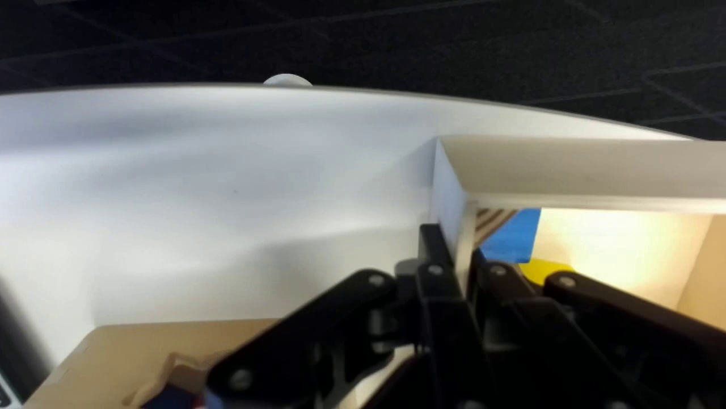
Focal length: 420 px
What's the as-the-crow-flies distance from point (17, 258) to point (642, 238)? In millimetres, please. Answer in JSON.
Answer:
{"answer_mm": 312}
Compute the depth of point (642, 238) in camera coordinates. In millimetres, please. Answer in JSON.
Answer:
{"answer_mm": 203}
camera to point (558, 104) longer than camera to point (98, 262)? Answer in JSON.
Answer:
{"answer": true}
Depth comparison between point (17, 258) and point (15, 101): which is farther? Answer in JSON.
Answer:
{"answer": "point (17, 258)"}
